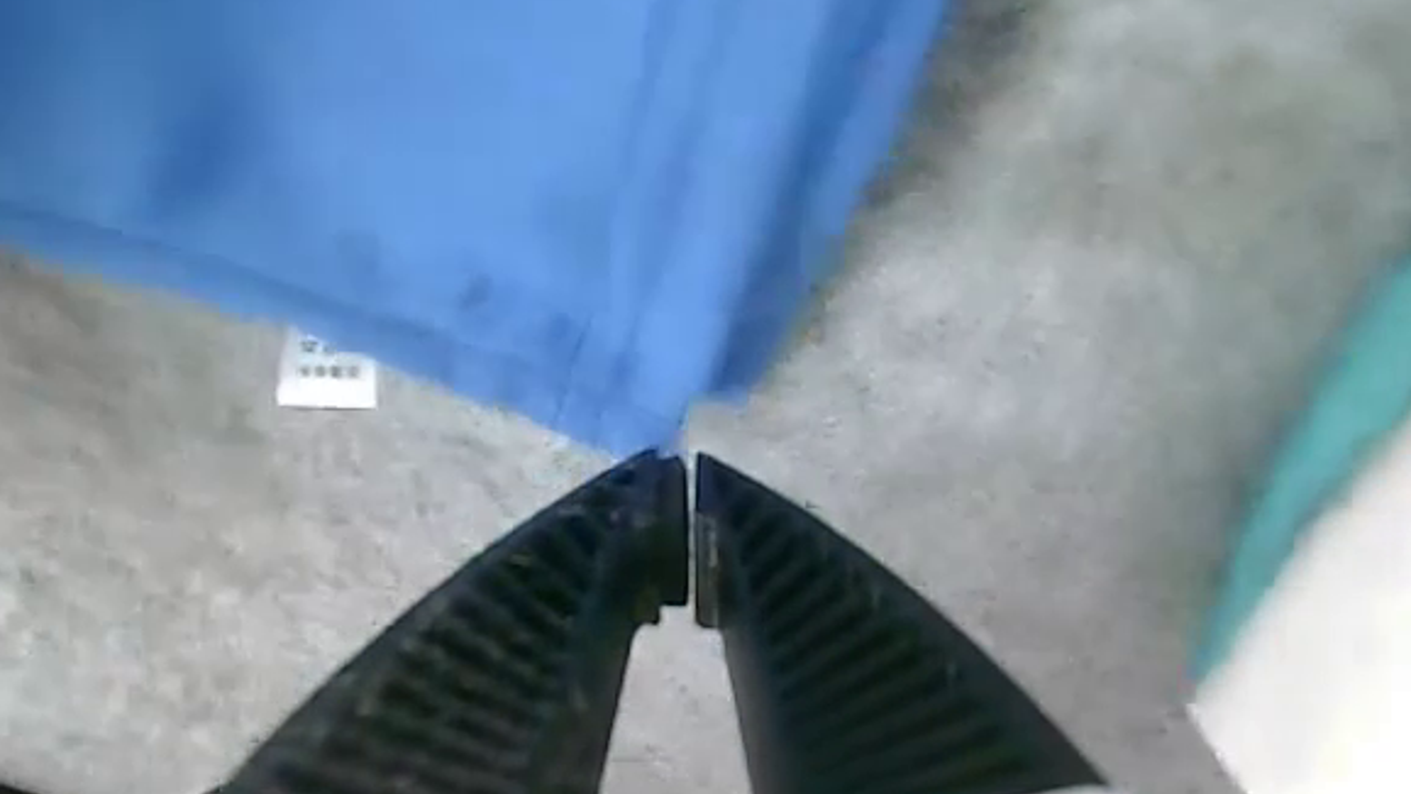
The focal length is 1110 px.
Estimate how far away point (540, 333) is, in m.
0.18
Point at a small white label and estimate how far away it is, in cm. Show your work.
Location: (323, 370)
Opposite edges: (277, 370), (377, 370)
Size in the image = 377 - 277 = 100 px
Actual size ≈ 1.8 cm
Distance = focal length · actual size / size in the image = 1110 · 1.8 / 100 = 20.0 cm
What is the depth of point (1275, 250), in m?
0.16
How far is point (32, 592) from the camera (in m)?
0.24
